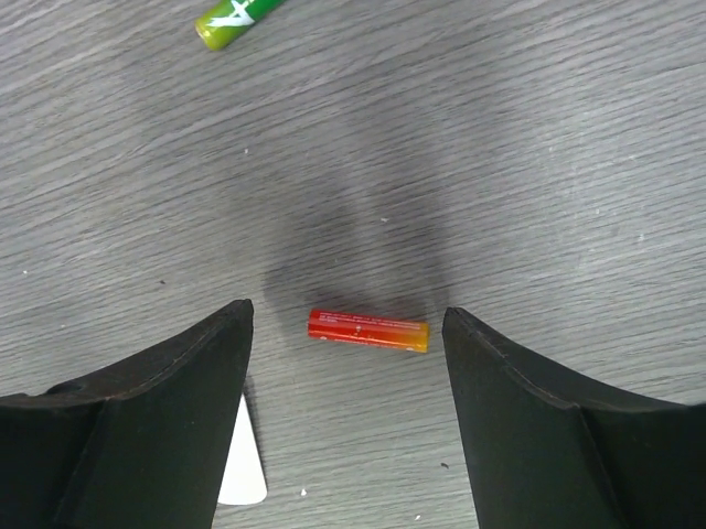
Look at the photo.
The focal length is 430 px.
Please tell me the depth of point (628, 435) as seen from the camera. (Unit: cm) 5.0cm
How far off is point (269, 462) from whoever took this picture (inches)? 7.1in
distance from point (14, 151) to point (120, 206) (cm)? 4.4cm
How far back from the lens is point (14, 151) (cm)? 15.8cm
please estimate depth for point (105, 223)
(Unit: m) 0.161m
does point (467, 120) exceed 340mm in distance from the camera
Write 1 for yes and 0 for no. 0
